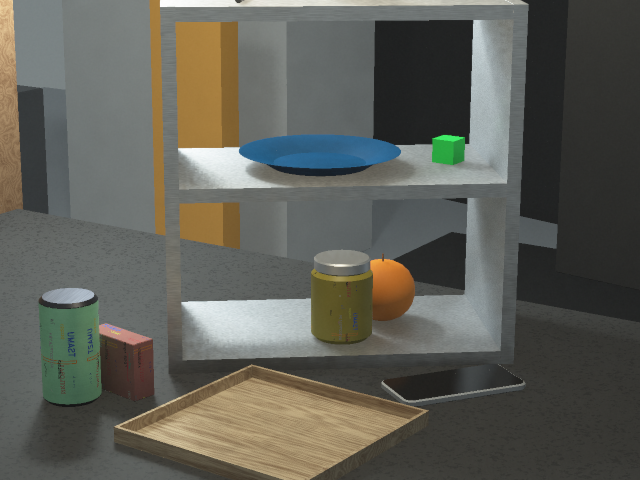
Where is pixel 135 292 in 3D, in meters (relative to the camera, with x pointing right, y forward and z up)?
(-0.258, 2.100, -0.073)

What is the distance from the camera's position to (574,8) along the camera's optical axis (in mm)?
1765

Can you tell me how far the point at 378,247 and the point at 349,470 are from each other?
11.282 feet

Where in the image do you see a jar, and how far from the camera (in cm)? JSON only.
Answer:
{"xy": [341, 297], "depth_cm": 182.0}

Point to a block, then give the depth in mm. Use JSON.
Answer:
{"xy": [448, 149], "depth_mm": 1859}

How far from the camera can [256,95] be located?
4430 millimetres

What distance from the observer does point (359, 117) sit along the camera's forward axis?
4.75 metres

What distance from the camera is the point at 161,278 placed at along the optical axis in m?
2.17

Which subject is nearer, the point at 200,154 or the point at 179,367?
the point at 179,367

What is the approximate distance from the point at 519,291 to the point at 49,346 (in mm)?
1571

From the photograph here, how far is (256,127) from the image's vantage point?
4.46m

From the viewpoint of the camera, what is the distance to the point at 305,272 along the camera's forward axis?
2.20 m

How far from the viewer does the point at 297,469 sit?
1518 millimetres

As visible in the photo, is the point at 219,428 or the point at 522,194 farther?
the point at 522,194

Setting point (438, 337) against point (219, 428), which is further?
point (438, 337)

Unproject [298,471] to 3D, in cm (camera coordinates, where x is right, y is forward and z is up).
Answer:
(-2.2, 151.4, -23.3)

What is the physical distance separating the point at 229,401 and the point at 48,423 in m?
0.20

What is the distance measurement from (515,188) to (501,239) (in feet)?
0.23

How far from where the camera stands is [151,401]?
1.70 meters
